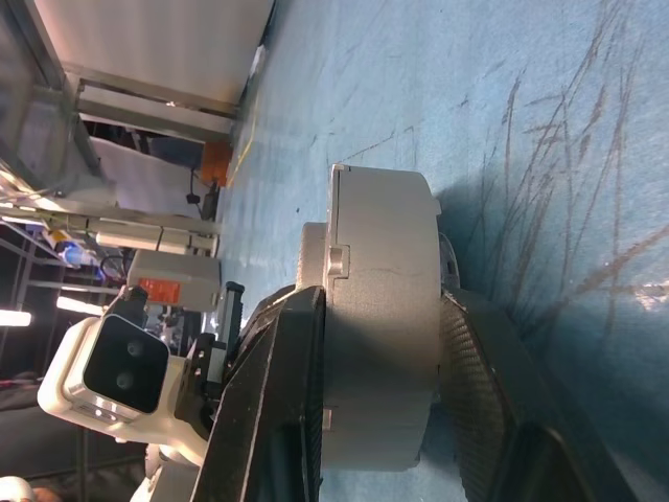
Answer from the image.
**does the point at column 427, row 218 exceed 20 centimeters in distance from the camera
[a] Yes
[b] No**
b

